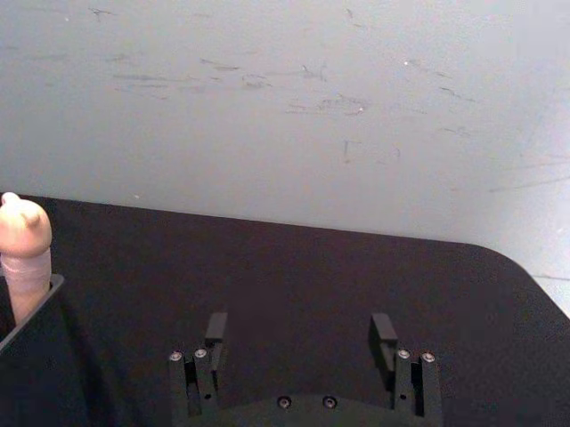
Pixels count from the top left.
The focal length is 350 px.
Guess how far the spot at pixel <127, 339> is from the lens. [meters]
0.275m, roughly.
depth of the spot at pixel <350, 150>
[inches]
Around 15.9in.
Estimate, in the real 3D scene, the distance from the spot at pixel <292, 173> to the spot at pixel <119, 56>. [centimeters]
Just about 22.6cm.
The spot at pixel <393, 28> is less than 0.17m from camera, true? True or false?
false
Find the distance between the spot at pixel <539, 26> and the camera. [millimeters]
Maybe 329mm.
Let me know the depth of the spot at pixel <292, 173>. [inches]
16.7in, roughly.
